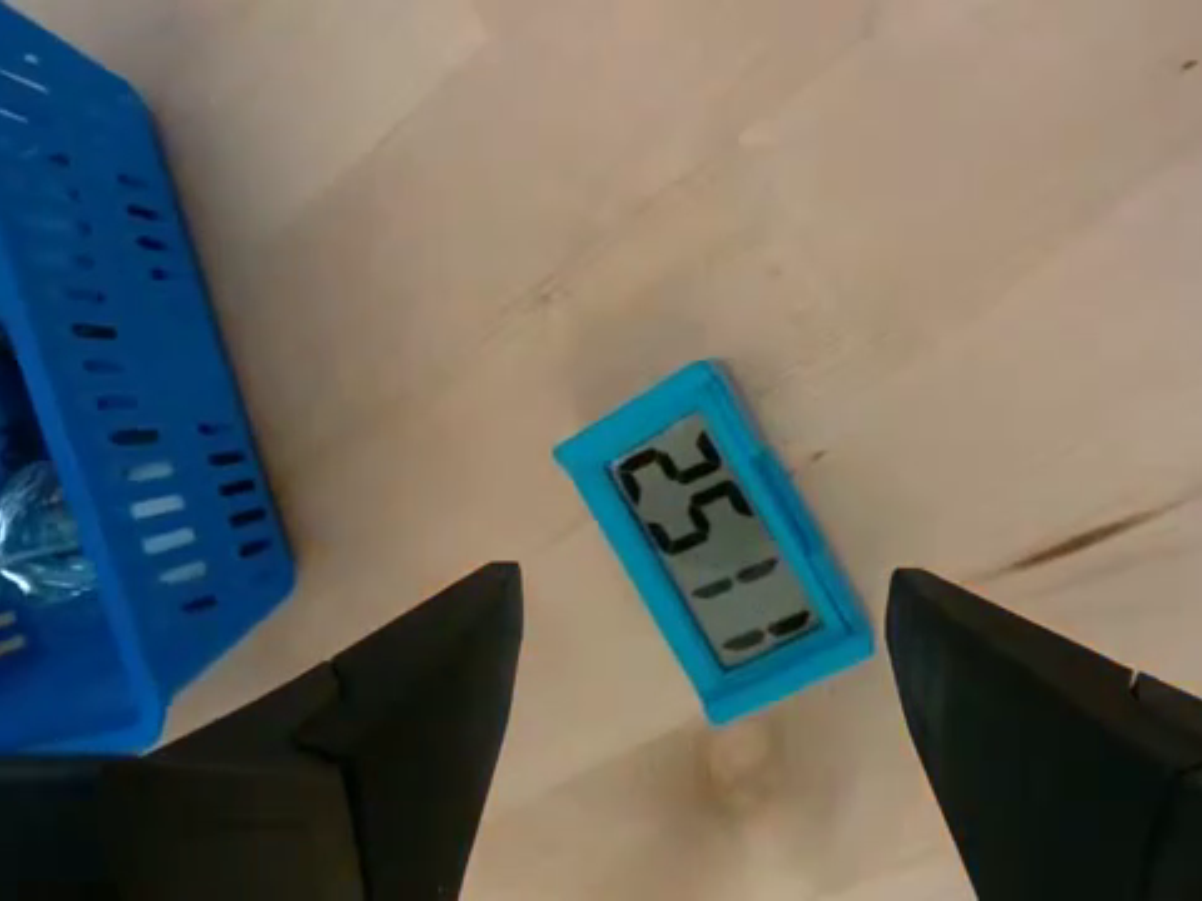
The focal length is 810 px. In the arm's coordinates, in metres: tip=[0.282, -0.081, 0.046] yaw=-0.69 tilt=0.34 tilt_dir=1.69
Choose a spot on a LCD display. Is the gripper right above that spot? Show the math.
LCD display: pixel (712, 556)
Going straight down, the gripper lands at: (739, 533)
Offset right in the picture ~ -0.005 m
Offset up in the picture ~ -0.005 m
Picture right, in the arm's axes = (cos(yaw), sin(yaw)) = (cos(-0.69), sin(-0.69)) = (0.771, -0.637)
Picture up, in the arm's axes = (-sin(yaw), cos(yaw)) = (0.637, 0.771)
Move = offset right * picture right + offset up * picture up = -0.005 * (0.771, -0.637) + (-0.005) * (0.637, 0.771) = (-0.007, -0.001) m
New position = tip + move = (0.282, -0.081) + (-0.007, -0.001) = (0.275, -0.082) m
Length of the move = sqrt((-0.007)**2 + (-0.001)**2) = 0.007 m
Lined up (within 0.02 m)? 0.007 < 0.02, so yes
